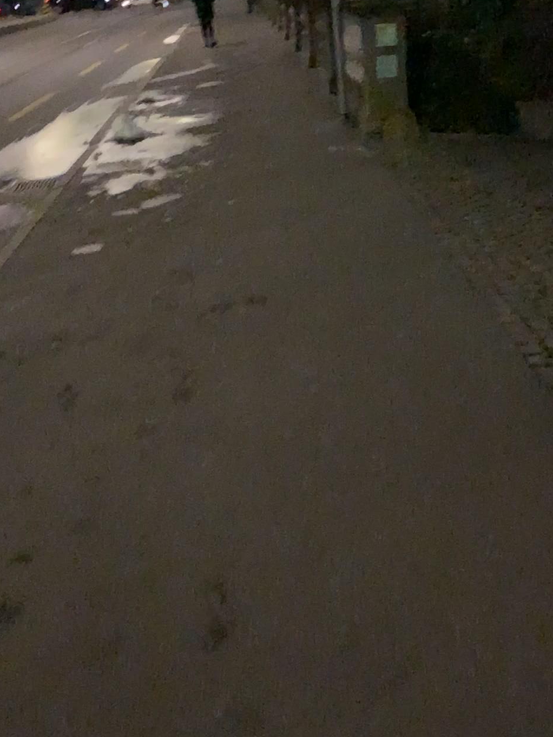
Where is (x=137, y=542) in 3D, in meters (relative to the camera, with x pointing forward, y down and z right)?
(2.54, 0.47, -0.37)

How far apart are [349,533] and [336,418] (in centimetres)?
67

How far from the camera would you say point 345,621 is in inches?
83.1

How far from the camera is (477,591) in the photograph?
2138 mm

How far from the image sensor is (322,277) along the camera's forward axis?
4439mm

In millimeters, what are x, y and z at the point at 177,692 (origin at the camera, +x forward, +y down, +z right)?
(1972, 676, -206)

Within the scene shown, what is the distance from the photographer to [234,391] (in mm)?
3359

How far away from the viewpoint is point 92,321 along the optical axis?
4.26 metres

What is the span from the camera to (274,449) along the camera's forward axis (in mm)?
2923

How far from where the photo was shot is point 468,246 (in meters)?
4.63

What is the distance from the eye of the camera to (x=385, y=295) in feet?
13.5

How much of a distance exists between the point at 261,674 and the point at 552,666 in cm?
60

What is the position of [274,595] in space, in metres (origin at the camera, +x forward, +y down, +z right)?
(2.24, 0.54, 0.00)

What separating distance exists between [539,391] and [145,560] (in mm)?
1417

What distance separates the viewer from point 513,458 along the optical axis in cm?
268
